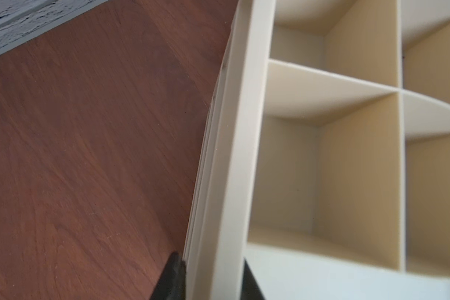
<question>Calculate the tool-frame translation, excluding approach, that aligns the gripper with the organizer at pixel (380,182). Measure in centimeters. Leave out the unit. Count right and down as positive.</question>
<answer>[7.1, -2.0]</answer>
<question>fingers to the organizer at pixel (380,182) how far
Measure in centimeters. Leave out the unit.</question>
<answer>7.6</answer>
